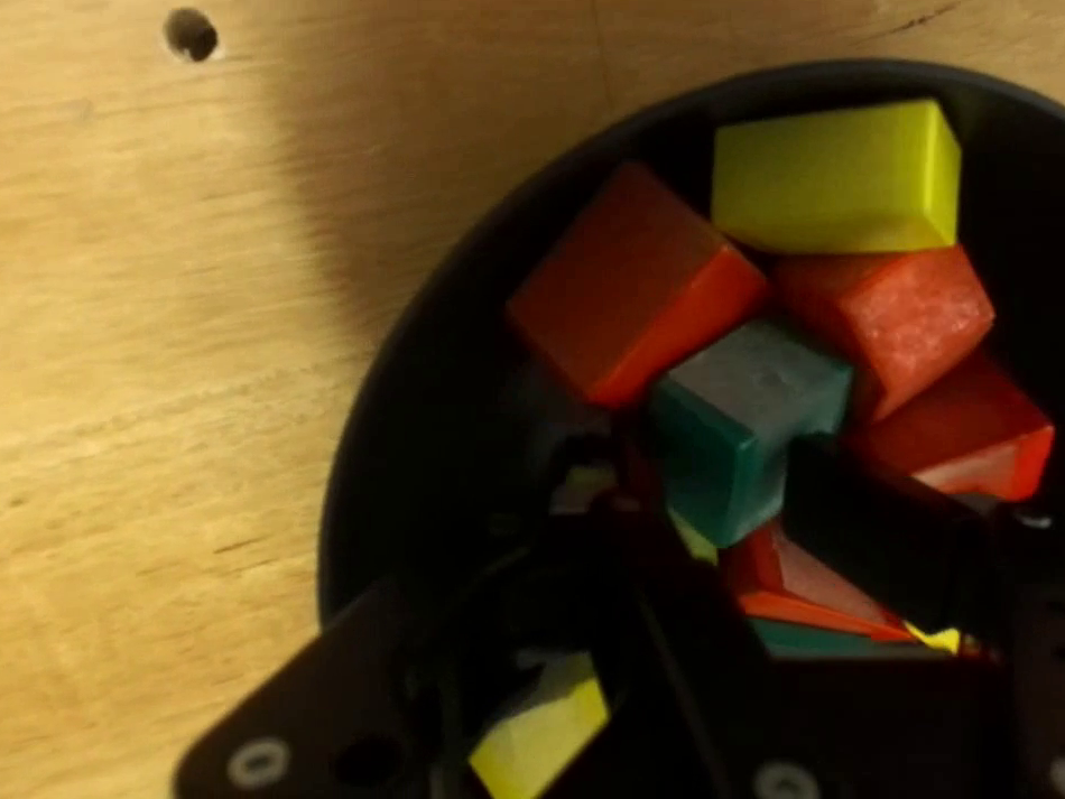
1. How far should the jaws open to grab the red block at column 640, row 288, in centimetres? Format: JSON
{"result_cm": 3.8}
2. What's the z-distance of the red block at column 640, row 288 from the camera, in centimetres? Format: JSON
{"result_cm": 14.6}
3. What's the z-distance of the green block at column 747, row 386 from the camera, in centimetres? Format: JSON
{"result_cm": 14.7}
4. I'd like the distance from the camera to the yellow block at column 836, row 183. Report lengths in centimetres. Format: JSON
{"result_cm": 13.3}
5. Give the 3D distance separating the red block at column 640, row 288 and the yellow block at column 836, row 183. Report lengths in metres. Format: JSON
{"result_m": 0.037}
